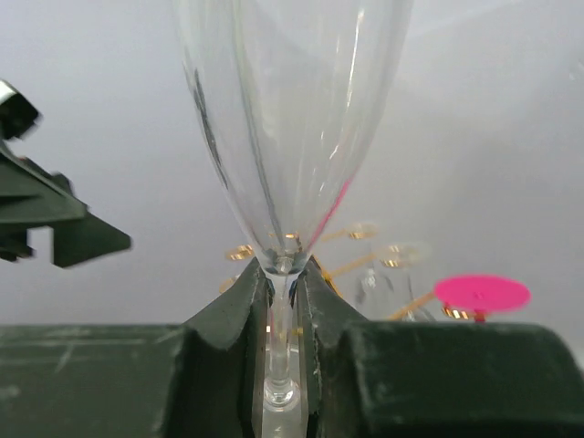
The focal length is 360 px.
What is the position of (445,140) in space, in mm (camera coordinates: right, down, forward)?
(283, -149, 637)

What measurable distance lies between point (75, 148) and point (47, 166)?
6.0 centimetres

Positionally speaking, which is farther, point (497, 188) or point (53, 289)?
point (53, 289)

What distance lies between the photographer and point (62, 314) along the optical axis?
729mm

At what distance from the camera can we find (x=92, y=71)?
0.626 metres

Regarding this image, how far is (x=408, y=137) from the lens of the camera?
0.683 metres

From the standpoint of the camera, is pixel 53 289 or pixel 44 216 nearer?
pixel 44 216

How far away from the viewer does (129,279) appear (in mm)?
821

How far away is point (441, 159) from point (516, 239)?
188 mm

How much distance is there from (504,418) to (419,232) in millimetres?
742

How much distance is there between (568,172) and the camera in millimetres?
532

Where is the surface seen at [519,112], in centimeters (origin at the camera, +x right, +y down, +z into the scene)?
(36.1, -17.1, 55.0)

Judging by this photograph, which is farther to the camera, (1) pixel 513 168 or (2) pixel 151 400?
(1) pixel 513 168

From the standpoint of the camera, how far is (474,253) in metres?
0.665

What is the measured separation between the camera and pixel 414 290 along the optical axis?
77.7 cm

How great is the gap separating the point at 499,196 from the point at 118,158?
72.4 centimetres

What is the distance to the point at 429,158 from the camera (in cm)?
66.7

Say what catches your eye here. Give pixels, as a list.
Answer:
- wine glass [292,137]
